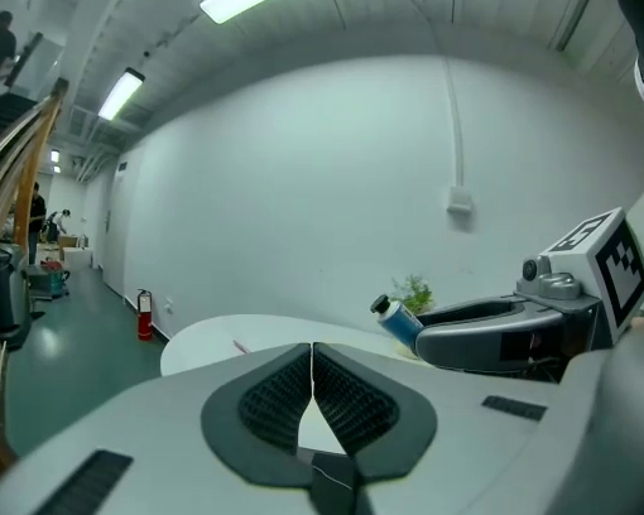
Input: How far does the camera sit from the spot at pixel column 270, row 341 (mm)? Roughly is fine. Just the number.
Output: 586
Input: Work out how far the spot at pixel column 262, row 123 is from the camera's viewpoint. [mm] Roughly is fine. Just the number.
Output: 1005
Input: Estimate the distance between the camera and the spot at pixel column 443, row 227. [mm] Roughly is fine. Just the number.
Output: 692
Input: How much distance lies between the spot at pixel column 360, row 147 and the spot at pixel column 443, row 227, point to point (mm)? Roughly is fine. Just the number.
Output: 510
